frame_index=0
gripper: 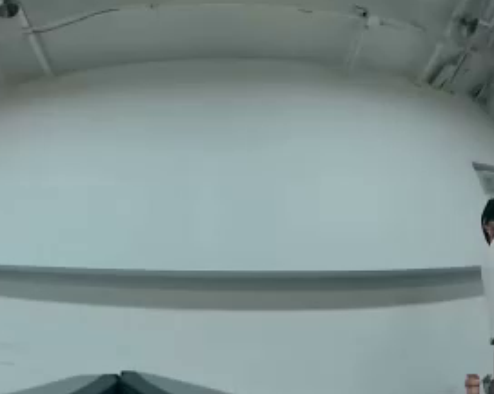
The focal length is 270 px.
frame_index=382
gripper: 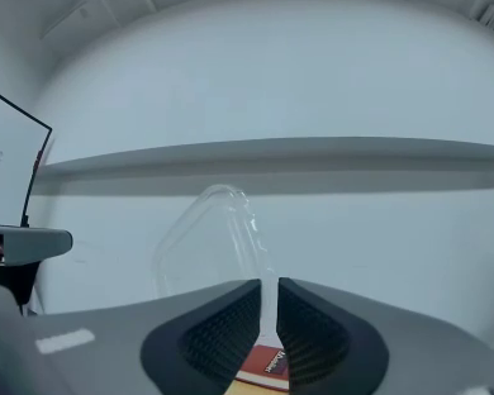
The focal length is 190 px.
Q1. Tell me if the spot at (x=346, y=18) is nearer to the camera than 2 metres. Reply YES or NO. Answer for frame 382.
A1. YES

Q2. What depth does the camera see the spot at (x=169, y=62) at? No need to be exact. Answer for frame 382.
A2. It's about 0.9 metres away.

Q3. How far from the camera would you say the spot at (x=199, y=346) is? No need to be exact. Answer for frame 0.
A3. About 1.2 metres.

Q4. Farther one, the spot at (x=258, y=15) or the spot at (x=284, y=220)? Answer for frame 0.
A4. The spot at (x=258, y=15).

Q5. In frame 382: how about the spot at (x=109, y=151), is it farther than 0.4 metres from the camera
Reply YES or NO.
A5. YES

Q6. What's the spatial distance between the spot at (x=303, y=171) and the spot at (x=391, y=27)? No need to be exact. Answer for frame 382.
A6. About 1.1 metres, straight-line.

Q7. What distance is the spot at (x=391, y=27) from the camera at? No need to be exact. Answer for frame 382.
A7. The camera is 0.7 metres from the spot at (x=391, y=27).

